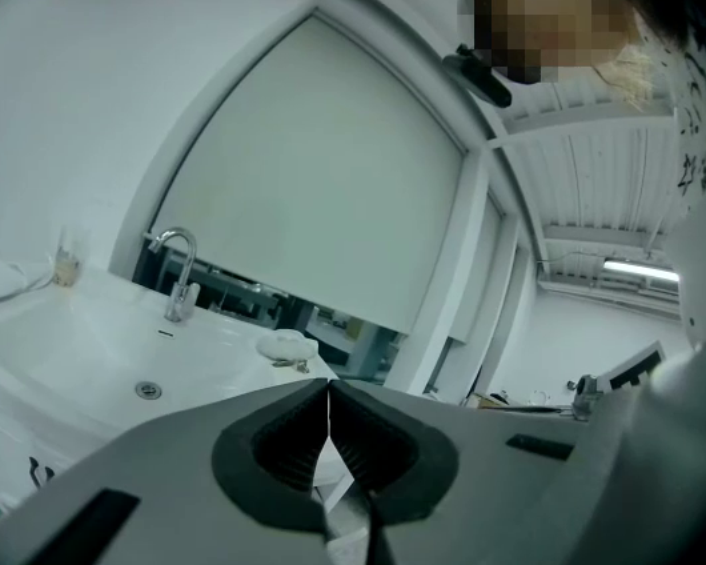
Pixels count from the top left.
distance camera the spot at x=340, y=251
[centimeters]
98
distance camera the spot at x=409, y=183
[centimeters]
117
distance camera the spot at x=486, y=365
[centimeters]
240
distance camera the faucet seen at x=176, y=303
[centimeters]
42
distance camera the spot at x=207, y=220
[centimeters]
64
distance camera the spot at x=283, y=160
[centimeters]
75
